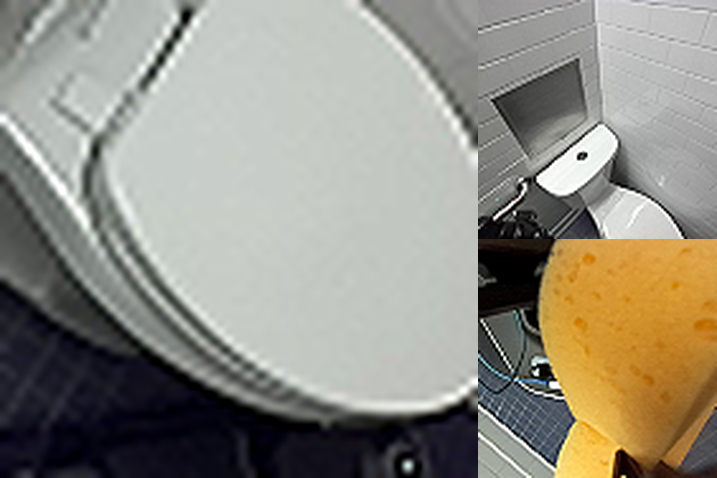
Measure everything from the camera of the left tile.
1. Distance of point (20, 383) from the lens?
91.6cm
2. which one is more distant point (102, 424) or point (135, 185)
point (102, 424)
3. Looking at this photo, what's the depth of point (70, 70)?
54.9cm
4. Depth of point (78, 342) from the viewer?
96.5cm
